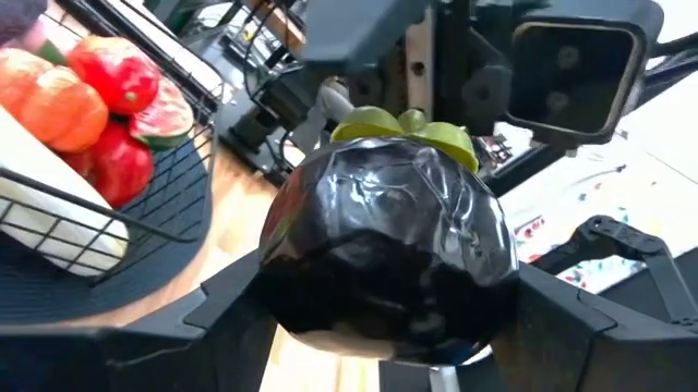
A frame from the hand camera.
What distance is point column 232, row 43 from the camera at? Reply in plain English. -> About 233.2 centimeters from the camera.
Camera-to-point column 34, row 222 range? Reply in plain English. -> The camera is 24.0 centimeters from point column 34, row 222.
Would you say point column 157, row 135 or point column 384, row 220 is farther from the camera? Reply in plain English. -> Farther: point column 157, row 135
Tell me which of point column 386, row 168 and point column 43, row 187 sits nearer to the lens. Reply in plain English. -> Point column 386, row 168, it seems.
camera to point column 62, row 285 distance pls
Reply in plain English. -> Depth: 28.9 centimeters.
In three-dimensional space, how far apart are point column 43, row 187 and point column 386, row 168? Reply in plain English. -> Straight line: 22.5 centimeters.
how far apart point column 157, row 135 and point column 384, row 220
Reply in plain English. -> It comes to 33.4 centimeters.
